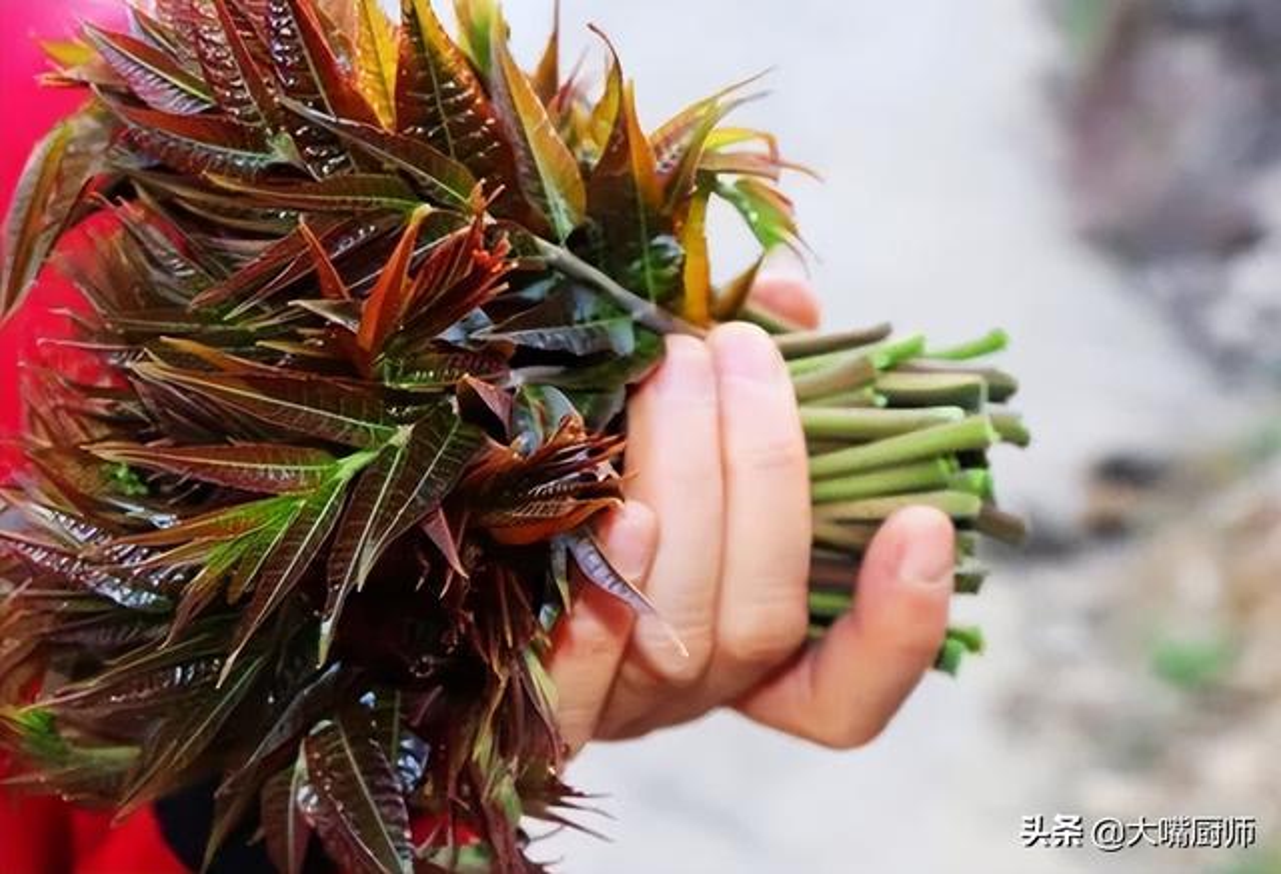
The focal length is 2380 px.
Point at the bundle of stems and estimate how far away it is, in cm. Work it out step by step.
Position in the image: (897, 451)
Edge pixels: (881, 327), (937, 667)
Span in the image = sqrt((937 - 881)**2 + (667 - 327)**2) = 345 px
Real span ~ 7.3 cm
Depth = focal length * real span / span in the image = 2380 * 7.3 / 345 = 50.4 cm
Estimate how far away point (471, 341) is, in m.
0.44
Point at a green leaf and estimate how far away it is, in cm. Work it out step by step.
Position in the image: (287, 403)
Edge pixels: (133, 367), (393, 427)
Span in the image = sqrt((393 - 133)**2 + (427 - 367)**2) = 267 px
Real span ~ 4.6 cm
Depth = focal length * real span / span in the image = 2380 * 4.6 / 267 = 41.0 cm
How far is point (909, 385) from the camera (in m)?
0.51
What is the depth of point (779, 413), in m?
0.47
